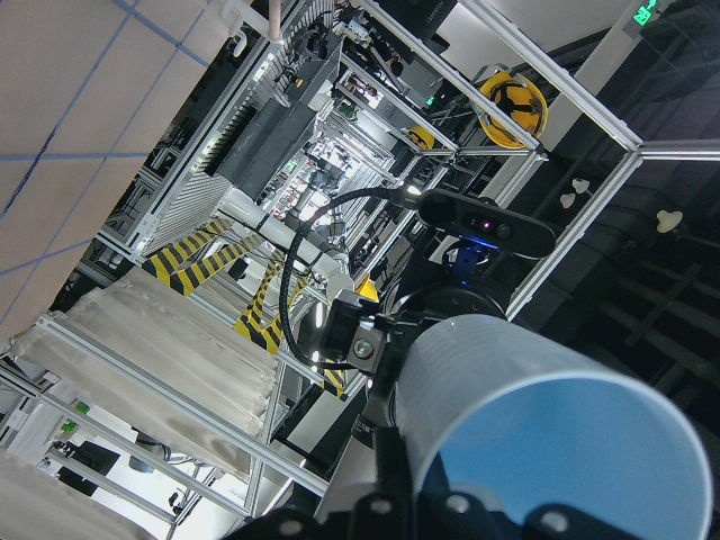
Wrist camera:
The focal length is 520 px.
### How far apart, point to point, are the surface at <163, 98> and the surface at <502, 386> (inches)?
42.4 inches

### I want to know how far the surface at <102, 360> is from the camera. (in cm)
136.7 centimeters

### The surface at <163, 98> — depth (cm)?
103.7 centimeters

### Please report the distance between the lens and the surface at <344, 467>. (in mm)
568 millimeters

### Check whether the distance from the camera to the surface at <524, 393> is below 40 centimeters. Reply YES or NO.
YES

